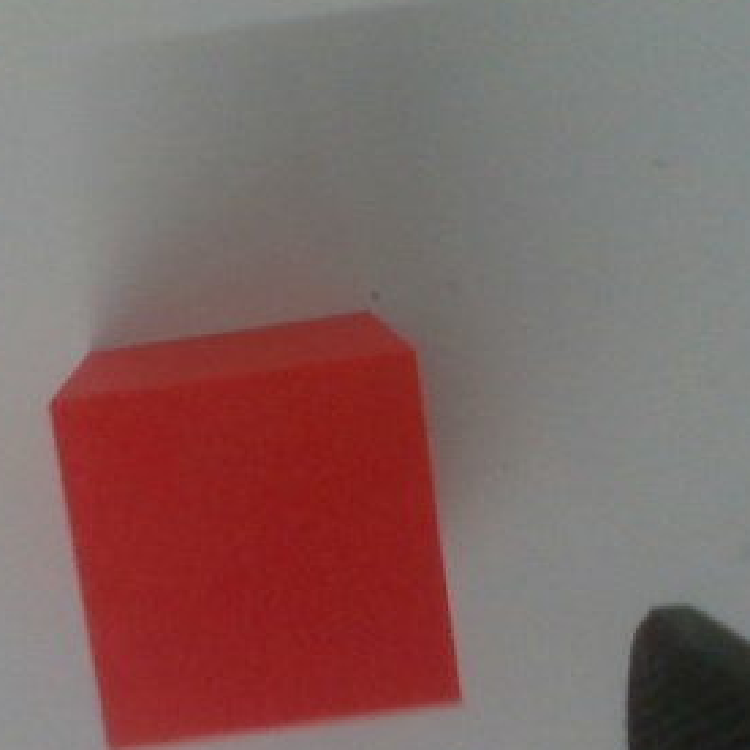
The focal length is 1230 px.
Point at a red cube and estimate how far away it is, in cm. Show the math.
Location: (243, 436)
Endpoints: (76, 553), (432, 504)
Size in pixels = sqrt((432 - 76)^2 + (553 - 504)^2) = 359 px
Actual size ≈ 4.7 cm
Depth = focal length * actual size / size in pixels = 1230 * 4.7 / 359 = 16.1 cm
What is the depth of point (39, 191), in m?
0.208
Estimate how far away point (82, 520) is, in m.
0.161
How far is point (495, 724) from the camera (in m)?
0.221
